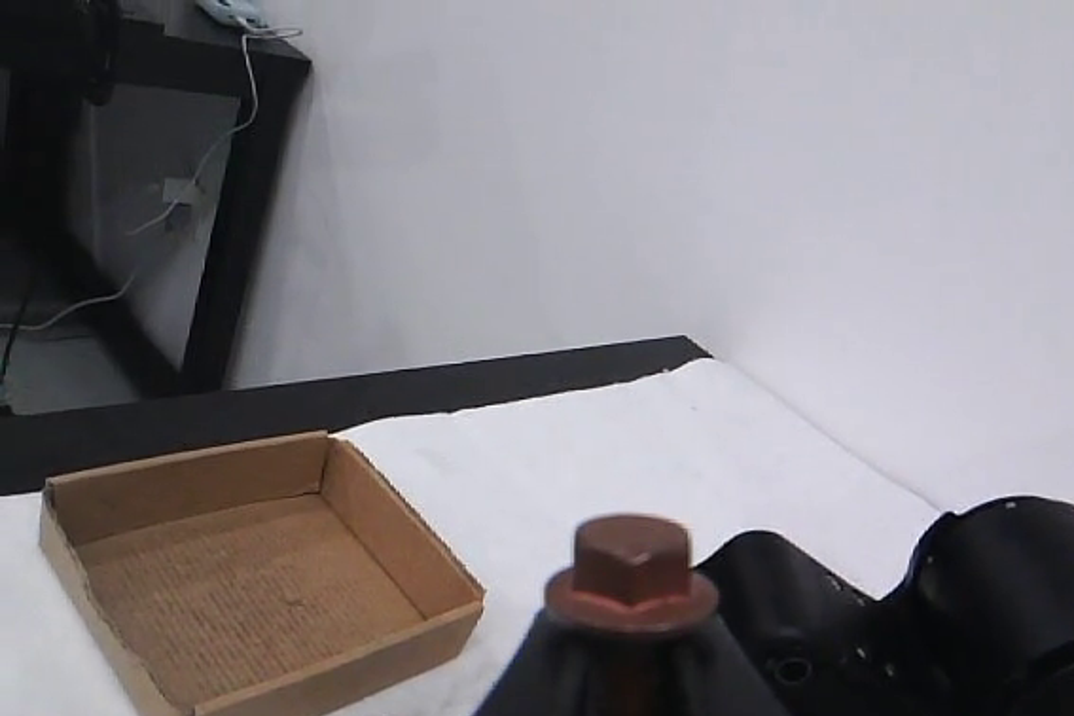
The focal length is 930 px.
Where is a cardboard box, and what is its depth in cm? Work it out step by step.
Location: (273, 578)
Edge pixels: (95, 637), (408, 504)
Apparent size = √((408 - 95)² + (637 - 504)²) = 340 px
True size ≈ 16.4 cm
Depth = focal length · true size / apparent size = 930 · 16.4 / 340 = 44.9 cm
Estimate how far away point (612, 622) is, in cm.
10.0
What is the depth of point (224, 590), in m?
0.473
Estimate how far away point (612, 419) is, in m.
0.780
